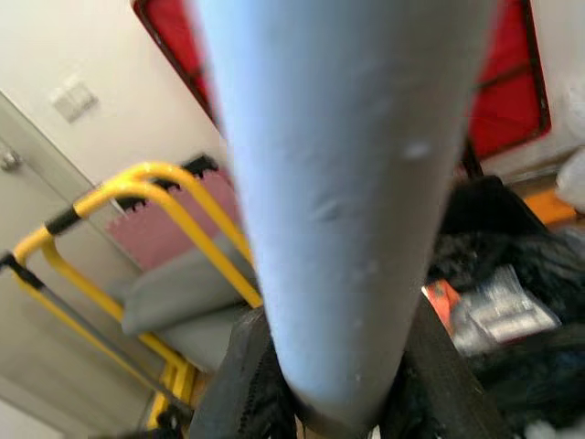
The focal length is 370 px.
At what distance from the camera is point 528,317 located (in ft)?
2.438

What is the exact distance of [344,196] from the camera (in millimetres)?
41

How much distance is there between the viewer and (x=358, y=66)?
35 millimetres

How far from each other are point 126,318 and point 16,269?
370 millimetres

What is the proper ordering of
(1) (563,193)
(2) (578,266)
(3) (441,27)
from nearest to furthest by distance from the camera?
(3) (441,27) → (2) (578,266) → (1) (563,193)

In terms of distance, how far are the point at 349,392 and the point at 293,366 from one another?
0.42 inches

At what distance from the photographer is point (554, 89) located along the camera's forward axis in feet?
3.241

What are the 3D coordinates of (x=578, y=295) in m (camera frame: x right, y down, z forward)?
(0.523, 0.147, 0.675)

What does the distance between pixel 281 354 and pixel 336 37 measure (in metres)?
0.051

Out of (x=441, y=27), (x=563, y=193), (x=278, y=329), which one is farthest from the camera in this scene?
(x=563, y=193)

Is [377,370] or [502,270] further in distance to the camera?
[502,270]

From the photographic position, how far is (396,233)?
0.147ft

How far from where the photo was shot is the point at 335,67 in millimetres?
35

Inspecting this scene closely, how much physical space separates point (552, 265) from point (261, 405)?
2.723 ft

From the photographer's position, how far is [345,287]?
4.8 centimetres

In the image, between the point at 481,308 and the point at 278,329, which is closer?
the point at 278,329

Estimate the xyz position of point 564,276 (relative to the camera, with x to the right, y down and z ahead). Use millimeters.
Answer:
(512, 115, 693)

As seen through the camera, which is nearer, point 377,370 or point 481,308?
point 377,370

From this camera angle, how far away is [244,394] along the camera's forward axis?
0.060 meters

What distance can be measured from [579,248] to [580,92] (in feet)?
1.361

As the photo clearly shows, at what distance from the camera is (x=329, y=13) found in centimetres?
3.2

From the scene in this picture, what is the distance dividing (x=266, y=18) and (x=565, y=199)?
1.218 metres

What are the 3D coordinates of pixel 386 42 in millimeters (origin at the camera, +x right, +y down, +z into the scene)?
(9, -16, 34)
